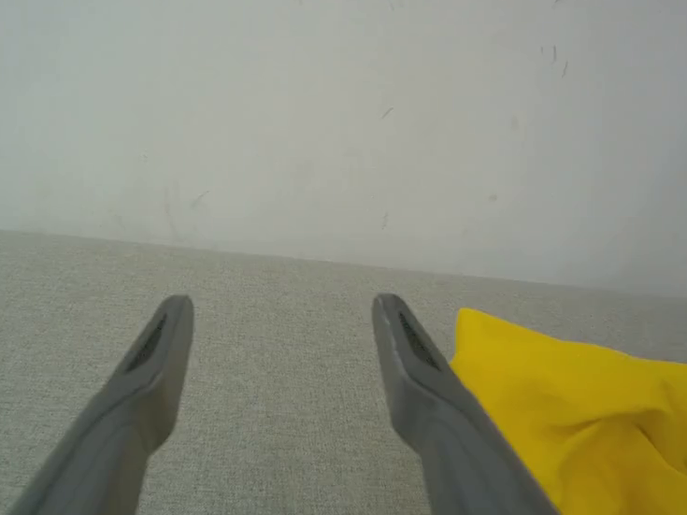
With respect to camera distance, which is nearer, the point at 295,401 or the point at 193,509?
the point at 193,509

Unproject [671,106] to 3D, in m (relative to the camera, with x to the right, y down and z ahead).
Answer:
(0.375, -0.174, 0.550)

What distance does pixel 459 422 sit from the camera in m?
0.072

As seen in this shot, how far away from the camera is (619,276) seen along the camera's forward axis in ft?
2.209

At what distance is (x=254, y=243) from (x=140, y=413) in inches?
20.14

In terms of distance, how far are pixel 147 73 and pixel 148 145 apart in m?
0.079

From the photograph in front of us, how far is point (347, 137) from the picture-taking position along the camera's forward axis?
20.57 inches

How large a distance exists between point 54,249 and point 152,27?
0.239m

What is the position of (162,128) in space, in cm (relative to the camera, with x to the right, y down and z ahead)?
(-20.1, -14.2, 49.0)

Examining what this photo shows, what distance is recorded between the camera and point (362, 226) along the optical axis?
1.915 feet

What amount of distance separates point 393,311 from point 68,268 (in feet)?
1.118

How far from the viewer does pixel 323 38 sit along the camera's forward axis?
1.522 ft

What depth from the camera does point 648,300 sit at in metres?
0.499

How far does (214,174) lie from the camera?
0.526m

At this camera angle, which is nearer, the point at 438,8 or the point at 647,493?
the point at 647,493

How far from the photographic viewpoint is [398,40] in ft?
1.557

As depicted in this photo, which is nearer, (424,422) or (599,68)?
(424,422)
